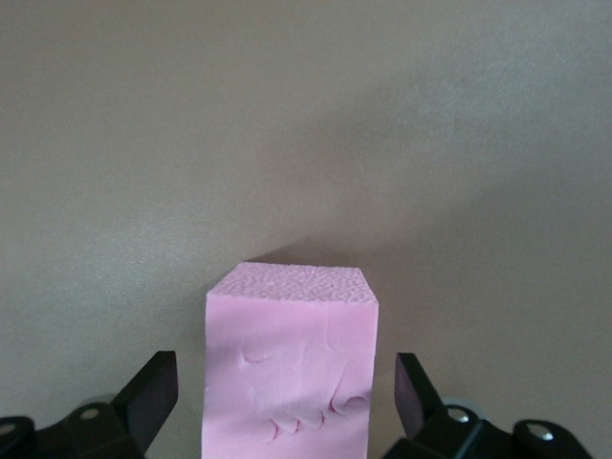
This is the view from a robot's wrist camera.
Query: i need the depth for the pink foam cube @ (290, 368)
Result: ~13.0 centimetres
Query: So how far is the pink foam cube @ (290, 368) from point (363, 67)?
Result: ~13.8 centimetres
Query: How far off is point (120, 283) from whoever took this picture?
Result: ~18.8 centimetres
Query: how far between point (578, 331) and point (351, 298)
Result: ~13.6 centimetres
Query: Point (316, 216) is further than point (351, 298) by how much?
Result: ~5.0 centimetres
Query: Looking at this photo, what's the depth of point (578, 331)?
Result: ~18.7 centimetres
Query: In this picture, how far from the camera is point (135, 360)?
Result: ~19.3 centimetres
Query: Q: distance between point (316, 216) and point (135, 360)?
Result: ~12.1 centimetres
